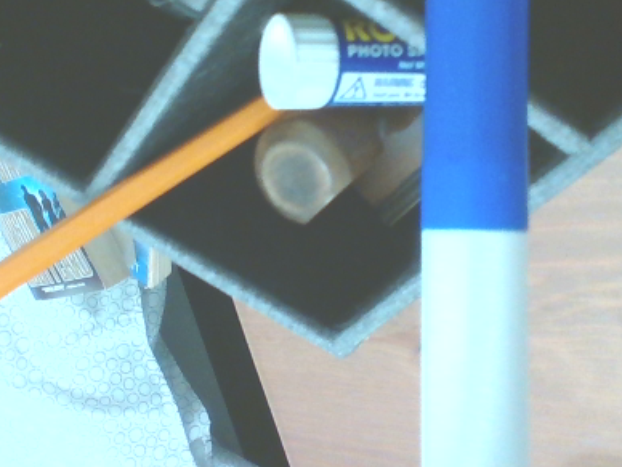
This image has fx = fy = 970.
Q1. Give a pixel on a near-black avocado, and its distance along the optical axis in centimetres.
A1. The camera can't see the near-black avocado from here.

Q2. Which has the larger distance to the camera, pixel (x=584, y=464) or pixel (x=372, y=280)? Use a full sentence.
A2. In terms of distance to the camera, between pixel (x=584, y=464) and pixel (x=372, y=280) the larger belongs to pixel (x=584, y=464).

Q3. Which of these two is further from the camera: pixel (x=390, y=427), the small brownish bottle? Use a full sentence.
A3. Of pixel (x=390, y=427) and the small brownish bottle, the more distant from the viewpoint is pixel (x=390, y=427).

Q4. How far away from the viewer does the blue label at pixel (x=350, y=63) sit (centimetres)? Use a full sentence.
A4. In camera coordinates, the blue label at pixel (x=350, y=63) has a depth of 20.0 centimeters.

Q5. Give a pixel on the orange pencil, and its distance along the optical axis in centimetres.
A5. (x=87, y=222), 22.0 centimeters

